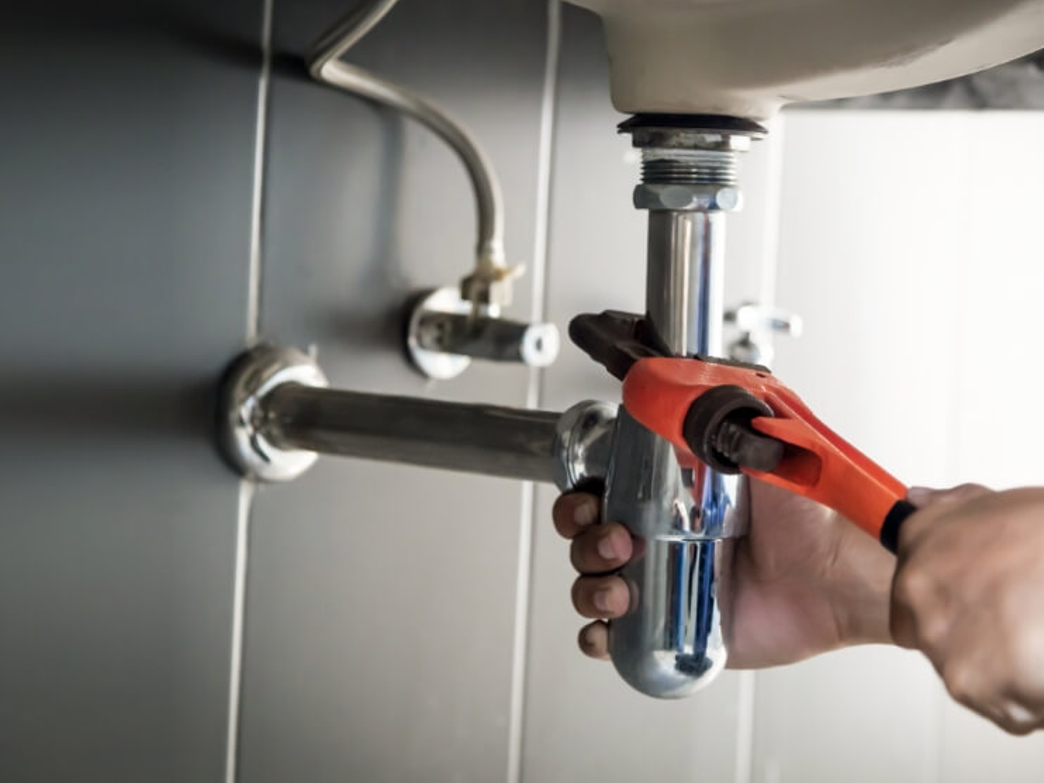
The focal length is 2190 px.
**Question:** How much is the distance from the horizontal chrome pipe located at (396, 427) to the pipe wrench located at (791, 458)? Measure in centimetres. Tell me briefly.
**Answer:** Just about 30.6 centimeters.

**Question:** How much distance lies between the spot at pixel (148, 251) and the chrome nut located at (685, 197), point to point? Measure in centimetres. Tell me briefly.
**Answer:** Best guess: 31.1 centimeters.

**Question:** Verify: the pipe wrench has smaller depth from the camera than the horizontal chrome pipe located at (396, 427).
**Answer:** Yes

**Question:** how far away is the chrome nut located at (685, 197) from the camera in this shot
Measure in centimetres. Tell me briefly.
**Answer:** The depth is 93.8 centimeters.

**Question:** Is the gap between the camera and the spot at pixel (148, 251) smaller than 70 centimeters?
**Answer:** No

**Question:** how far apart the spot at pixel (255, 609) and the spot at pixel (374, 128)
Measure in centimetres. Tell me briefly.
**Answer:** Around 27.0 centimeters, point to point.

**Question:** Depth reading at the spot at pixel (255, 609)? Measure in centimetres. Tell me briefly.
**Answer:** Somewhere near 118.7 centimeters.

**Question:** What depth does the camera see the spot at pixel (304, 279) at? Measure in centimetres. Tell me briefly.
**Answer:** Around 118.6 centimeters.

